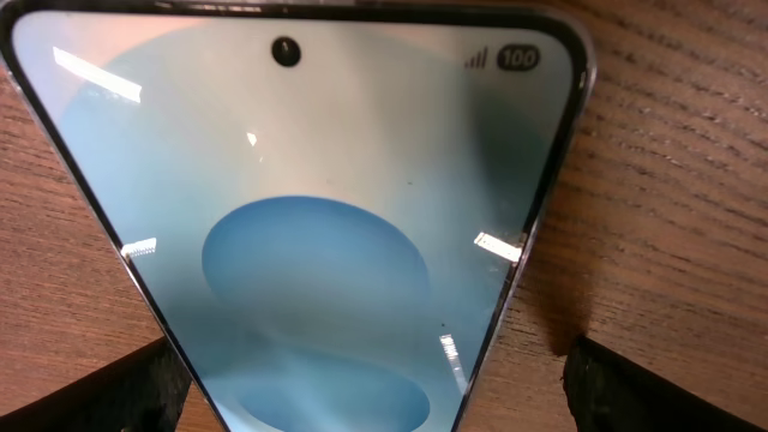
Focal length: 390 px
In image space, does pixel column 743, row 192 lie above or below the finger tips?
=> above
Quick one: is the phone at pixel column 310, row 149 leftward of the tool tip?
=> yes
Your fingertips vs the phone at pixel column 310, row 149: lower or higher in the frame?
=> lower
